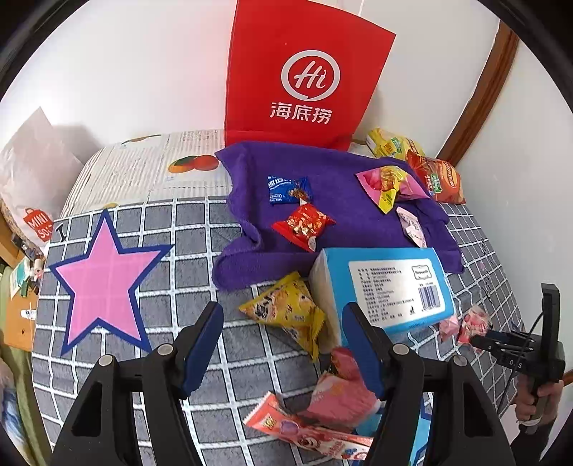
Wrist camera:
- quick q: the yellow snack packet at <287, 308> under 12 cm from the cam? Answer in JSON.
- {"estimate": false}
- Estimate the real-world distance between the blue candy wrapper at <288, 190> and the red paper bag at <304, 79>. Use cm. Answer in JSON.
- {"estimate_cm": 16.4}
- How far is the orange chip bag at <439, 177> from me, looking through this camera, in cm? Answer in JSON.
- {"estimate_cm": 36.8}
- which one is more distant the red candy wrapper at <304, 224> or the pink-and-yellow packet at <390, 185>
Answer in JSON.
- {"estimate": "pink-and-yellow packet"}
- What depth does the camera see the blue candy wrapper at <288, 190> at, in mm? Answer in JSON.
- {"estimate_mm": 284}
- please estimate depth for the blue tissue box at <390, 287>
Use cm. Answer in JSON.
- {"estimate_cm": 18.3}
